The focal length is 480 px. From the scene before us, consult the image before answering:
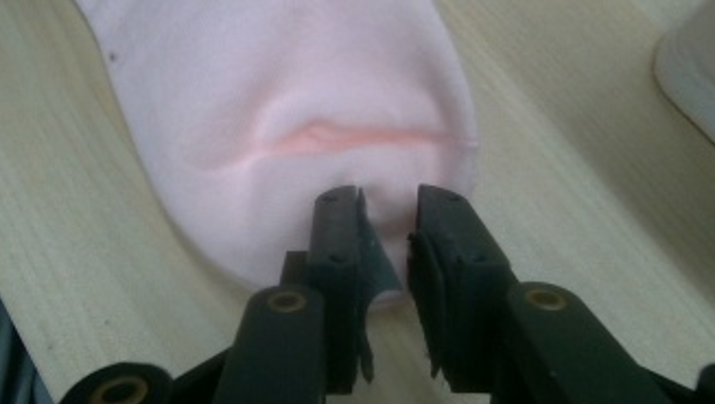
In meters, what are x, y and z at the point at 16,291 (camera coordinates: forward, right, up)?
(0.124, -0.092, -0.024)

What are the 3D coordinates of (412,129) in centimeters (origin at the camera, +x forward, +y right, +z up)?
(10.7, 1.2, 1.6)

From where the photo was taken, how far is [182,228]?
12.5 centimetres

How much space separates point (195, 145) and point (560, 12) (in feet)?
0.36

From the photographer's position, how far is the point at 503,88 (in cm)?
13.1

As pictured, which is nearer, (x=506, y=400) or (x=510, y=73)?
(x=506, y=400)

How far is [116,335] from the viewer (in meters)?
0.12

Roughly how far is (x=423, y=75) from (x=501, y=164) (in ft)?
0.12

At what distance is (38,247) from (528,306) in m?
0.13

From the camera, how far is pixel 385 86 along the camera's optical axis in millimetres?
110

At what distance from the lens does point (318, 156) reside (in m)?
0.11

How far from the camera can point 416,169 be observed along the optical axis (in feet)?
0.34

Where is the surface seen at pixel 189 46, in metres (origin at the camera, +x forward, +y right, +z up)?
(0.131, -0.047, 0.044)

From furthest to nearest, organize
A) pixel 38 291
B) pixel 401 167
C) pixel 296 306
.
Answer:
pixel 38 291
pixel 401 167
pixel 296 306

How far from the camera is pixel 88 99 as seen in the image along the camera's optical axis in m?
0.14

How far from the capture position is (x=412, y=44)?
0.11 meters

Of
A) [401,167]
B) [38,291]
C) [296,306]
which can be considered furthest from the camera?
[38,291]

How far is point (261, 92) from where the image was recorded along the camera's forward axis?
12.1 cm

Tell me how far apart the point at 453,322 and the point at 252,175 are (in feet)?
0.19

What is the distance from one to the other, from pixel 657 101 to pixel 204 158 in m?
0.12

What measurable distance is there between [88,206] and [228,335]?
0.05m

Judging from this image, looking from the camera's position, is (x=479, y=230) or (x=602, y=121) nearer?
(x=479, y=230)

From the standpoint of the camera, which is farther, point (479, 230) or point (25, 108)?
point (25, 108)
